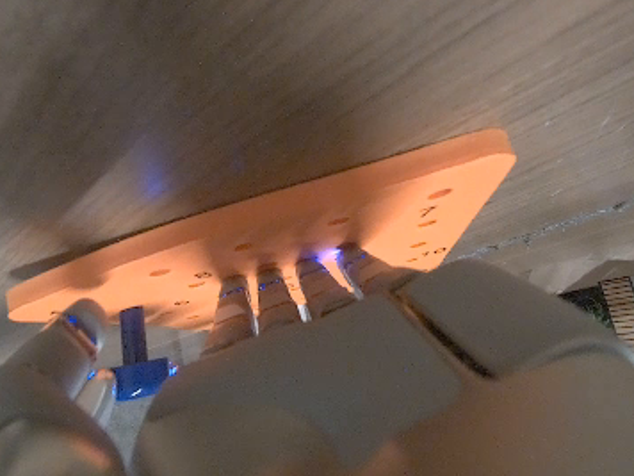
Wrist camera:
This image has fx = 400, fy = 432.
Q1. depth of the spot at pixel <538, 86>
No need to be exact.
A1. 3 inches.

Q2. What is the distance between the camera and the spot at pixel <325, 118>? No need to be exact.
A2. 3 inches.

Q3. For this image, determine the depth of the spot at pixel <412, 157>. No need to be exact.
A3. 4 inches.

